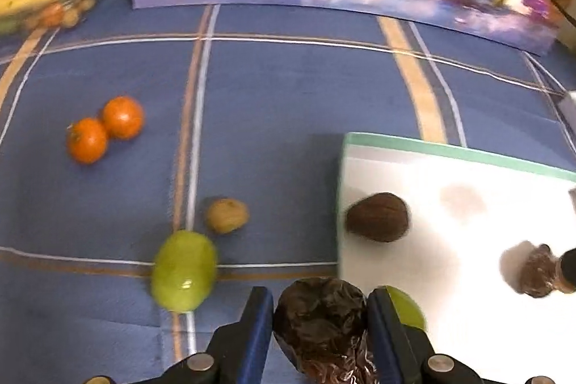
(1) Which way, leftward or rightward in the camera's view, must the brown fruit near column 226, row 213 be slid to knock into the dark wrinkled fruit near column 381, row 218? Answer in JSON.
Solution: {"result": "rightward"}
(2) In a mirror-image copy of the picture, is the green mango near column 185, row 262 farther right than the dark wrinkled fruit near column 381, row 218? Answer in JSON.
Solution: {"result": "yes"}
(3) If the green mango swapped spots with whatever lies at the centre of the frame, would the green mango head left or right? Answer in JSON.
Solution: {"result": "right"}
